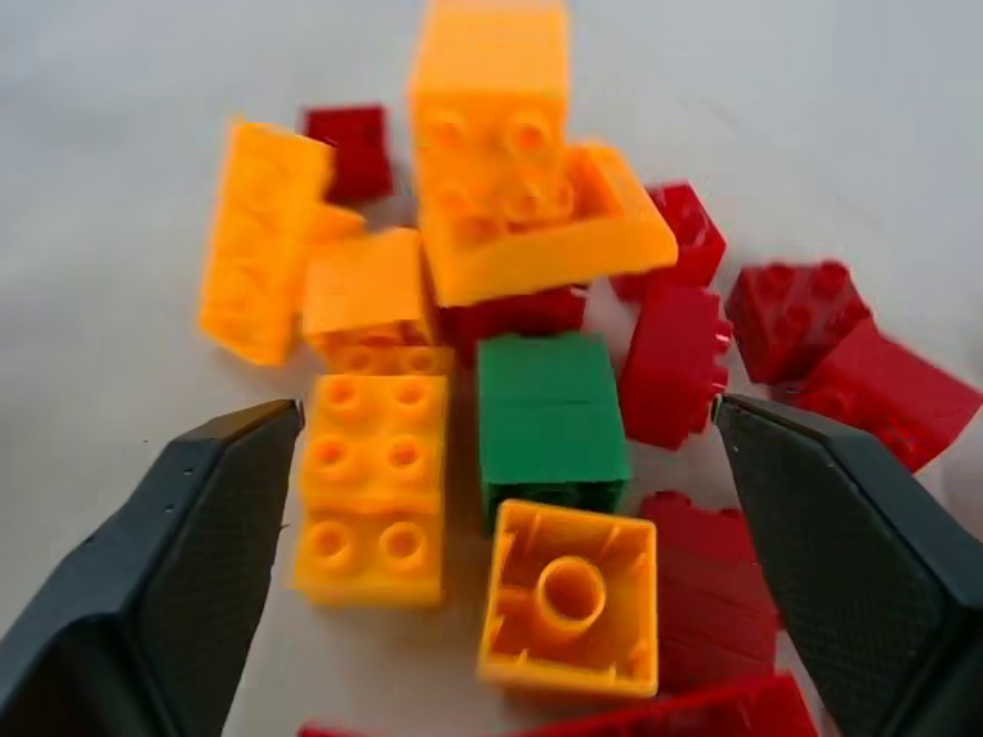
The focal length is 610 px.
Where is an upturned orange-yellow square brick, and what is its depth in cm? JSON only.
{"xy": [567, 598], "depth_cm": 10.6}
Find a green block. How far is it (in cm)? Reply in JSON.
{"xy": [549, 415], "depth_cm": 12.8}
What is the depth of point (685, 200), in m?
0.172
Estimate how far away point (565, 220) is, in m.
0.131
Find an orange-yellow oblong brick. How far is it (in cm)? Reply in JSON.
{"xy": [378, 482], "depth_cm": 12.0}
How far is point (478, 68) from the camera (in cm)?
11.6
